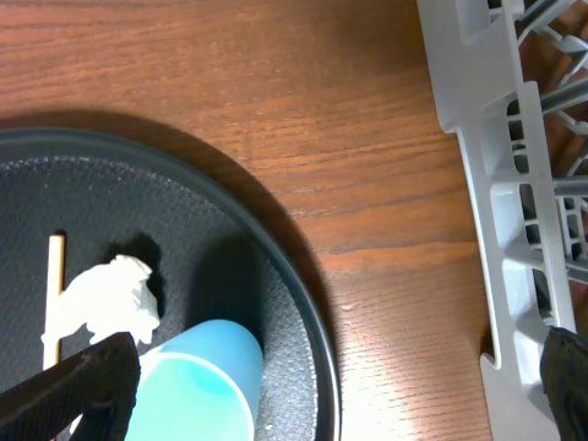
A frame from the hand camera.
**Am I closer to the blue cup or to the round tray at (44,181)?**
The blue cup

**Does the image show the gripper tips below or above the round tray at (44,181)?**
Below

